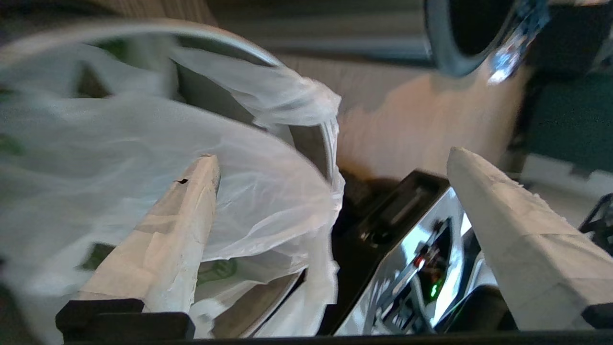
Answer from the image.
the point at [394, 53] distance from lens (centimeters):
29
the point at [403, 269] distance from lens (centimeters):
56
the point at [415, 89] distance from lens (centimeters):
88
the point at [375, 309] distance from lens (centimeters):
53
